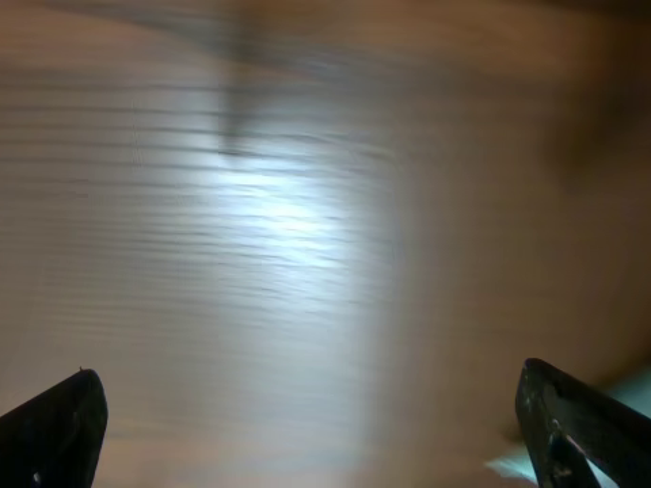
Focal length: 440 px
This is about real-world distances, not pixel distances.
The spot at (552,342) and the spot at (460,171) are 8.0 centimeters apart.
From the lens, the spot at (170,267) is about 15.0 centimeters away.
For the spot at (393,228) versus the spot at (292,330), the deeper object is the spot at (292,330).
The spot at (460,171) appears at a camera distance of 12.3 centimeters.
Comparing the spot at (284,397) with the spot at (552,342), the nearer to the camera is the spot at (552,342).
